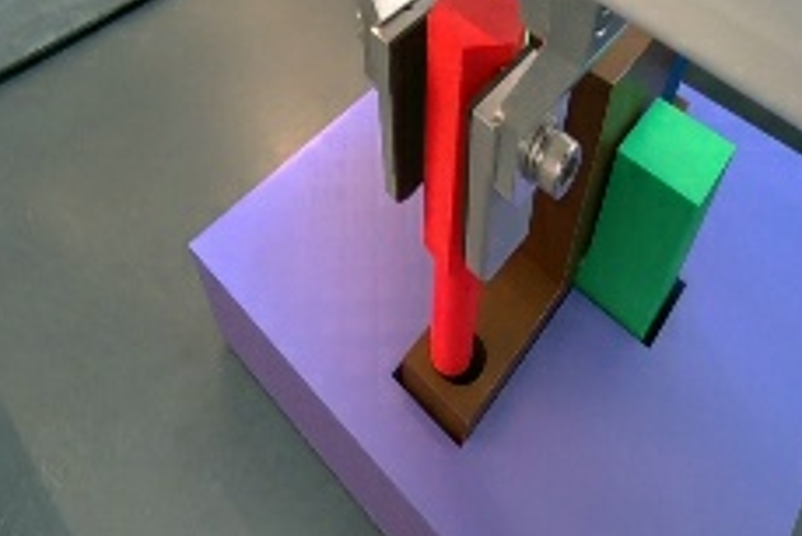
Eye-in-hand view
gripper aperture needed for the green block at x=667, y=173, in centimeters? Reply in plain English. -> The width across the green block at x=667, y=173 works out to 2.9cm.
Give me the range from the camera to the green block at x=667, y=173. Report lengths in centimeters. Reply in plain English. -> Relative to the camera, the green block at x=667, y=173 sits at a depth of 18.0cm.
